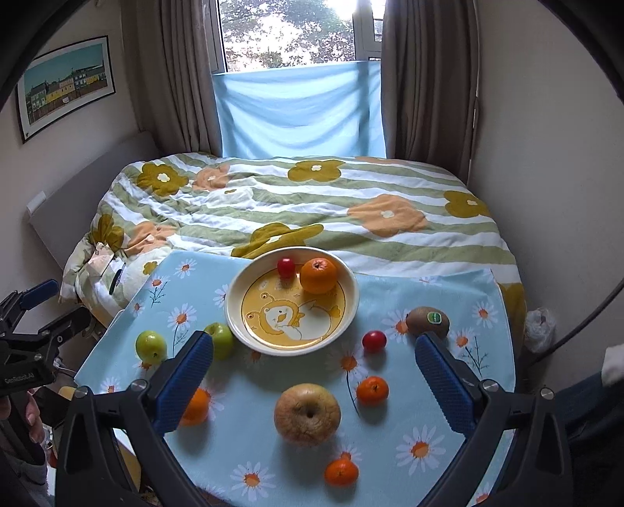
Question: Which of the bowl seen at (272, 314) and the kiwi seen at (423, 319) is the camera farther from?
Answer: Farther: the bowl

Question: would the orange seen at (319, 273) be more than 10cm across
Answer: No

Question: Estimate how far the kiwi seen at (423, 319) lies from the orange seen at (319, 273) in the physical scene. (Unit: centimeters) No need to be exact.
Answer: About 16cm apart.

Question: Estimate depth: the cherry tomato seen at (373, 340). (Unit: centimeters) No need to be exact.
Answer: Estimated at 30cm.

